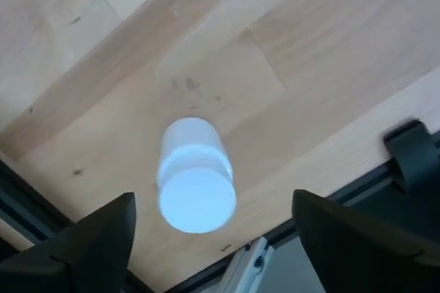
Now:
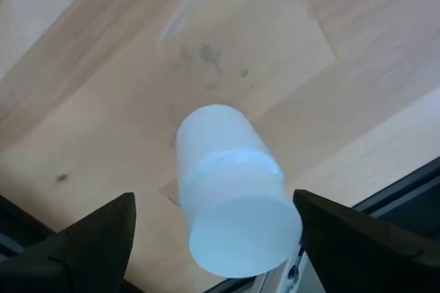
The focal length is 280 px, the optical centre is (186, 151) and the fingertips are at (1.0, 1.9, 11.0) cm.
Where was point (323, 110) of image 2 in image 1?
[277, 129]
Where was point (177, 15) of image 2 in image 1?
[170, 55]
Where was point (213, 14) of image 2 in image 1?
[195, 56]
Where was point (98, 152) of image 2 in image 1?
[106, 153]
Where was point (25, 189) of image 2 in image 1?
[48, 180]
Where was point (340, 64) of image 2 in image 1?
[289, 94]
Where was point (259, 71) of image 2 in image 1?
[229, 96]
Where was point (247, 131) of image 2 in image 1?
[213, 138]
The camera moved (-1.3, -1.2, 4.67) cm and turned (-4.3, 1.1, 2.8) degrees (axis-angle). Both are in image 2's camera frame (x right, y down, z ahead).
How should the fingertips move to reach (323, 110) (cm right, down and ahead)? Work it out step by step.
Match in image 1: (277, 129)
Lens distortion: small
Corrected for the turn = (277, 129) rotated by (4.3, -1.1, -2.8) degrees = (270, 104)
Parallax in x = 270 − 323 = -53 px
Pixels from centre = 270 − 186 = 84 px
Depth = (focal length × move right − pixels from centre × move ahead) ÷ parallax = (280 × (-1.3) − 84 × 4.67) ÷ (-53) = (-364 − 392.28) ÷ (-53) = -756.28 ÷ (-53) = 14.3 cm
Right of the camera = (x − centre x) × depth ÷ focal length = (323 − 186) × 14.3 ÷ 280 = 7.0 cm
Down from the camera = (y − centre y) × depth ÷ focal length = (110 − 151) × 14.3 ÷ 280 = -2.1 cm
From the fingertips = (right, down, depth) − fingertips = (7.0, -2.1, 14.3) − (1.0, 1.9, 11.0) = (6.0, -4.0, 3.3) cm
If I closed now, would that point be between the fingertips? no
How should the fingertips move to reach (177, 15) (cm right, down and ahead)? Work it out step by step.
Match in image 1: (170, 55)
Lens distortion: small
Corrected for the turn = (170, 55) rotated by (4.3, -1.1, -2.8) degrees = (159, 32)
Parallax in x = 159 − 177 = -18 px
Pixels from centre = 159 − 186 = -27 px
Depth = (focal length × move right − pixels from centre × move ahead) ÷ parallax = (280 × (-1.3) − (-27) × 4.67) ÷ (-18) = (-364 − (-126.09)) ÷ (-18) = -237.91 ÷ (-18) = 13.2 cm
Right of the camera = (x − centre x) × depth ÷ focal length = (177 − 186) × 13.2 ÷ 280 = -0.4 cm
Down from the camera = (y − centre y) × depth ÷ focal length = (15 − 151) × 13.2 ÷ 280 = -6.4 cm
From the fingertips = (right, down, depth) − fingertips = (-0.4, -6.4, 13.2) − (1.0, 1.9, 11.0) = (-1.4, -8.3, 2.2) cm
If I closed now, would that point be between the fingertips? no
